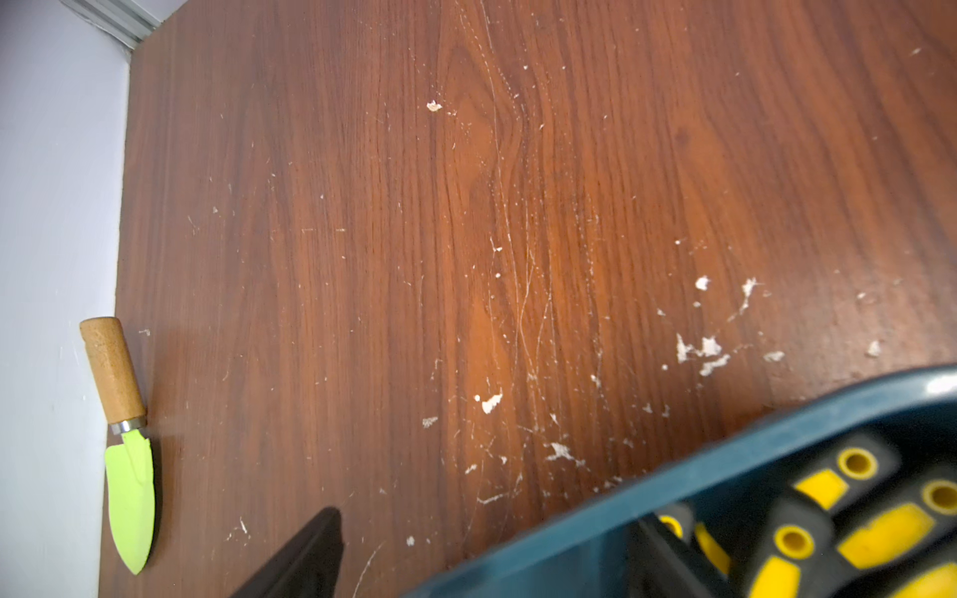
State the lateral offset of the wooden handle located at <114, 372> with respect to the gripper tips. In centimetres, please.
=> 28.2 cm left
distance from camera to the wooden handle located at <114, 372>? In centimetres, please.
=> about 25.9 cm
